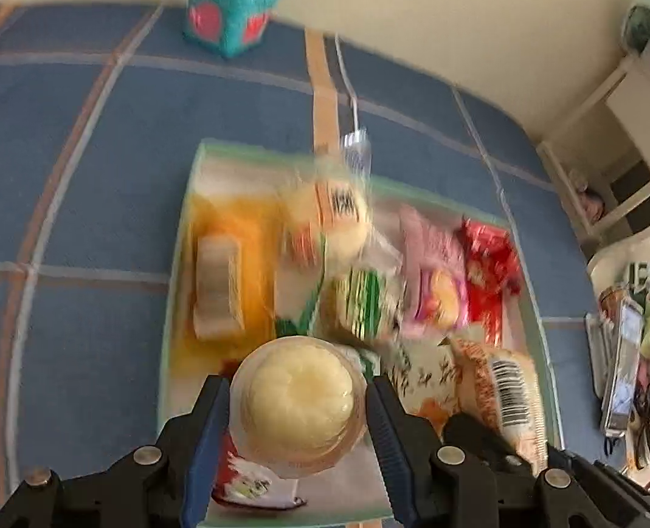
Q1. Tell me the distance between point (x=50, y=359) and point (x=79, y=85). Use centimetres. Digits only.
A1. 24.8

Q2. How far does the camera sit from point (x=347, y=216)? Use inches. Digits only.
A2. 9.5

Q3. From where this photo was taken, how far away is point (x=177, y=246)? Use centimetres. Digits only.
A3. 22.4

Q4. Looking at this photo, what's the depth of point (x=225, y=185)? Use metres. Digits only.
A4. 0.263

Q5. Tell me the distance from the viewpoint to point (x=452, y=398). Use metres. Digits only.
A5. 0.171

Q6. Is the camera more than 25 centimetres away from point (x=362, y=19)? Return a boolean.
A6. true

